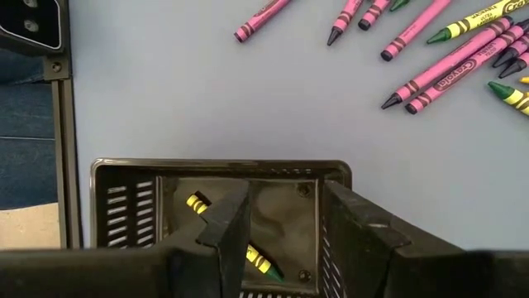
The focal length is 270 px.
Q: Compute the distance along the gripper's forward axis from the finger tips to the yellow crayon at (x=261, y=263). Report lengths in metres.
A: 0.059 m
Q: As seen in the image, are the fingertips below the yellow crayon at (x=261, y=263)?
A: no
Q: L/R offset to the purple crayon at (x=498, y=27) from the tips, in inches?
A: 5.4 in right
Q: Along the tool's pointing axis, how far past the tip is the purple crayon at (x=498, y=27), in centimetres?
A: 8.8 cm
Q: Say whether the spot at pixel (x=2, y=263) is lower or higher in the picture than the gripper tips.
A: lower
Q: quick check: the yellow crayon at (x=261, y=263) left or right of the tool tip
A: left
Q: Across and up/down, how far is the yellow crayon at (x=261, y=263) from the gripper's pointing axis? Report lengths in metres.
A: 0.011 m left, then 0.093 m down
